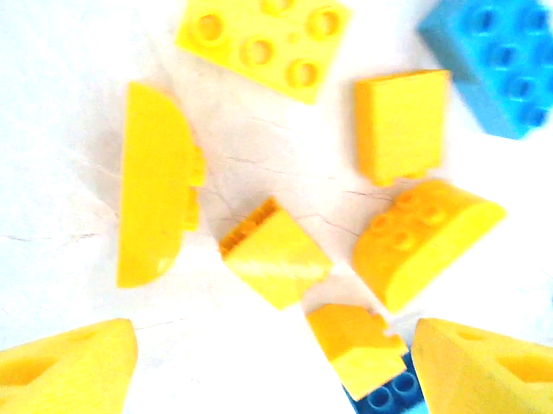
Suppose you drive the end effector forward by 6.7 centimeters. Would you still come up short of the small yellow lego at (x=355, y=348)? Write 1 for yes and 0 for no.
0
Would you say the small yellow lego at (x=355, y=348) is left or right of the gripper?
right
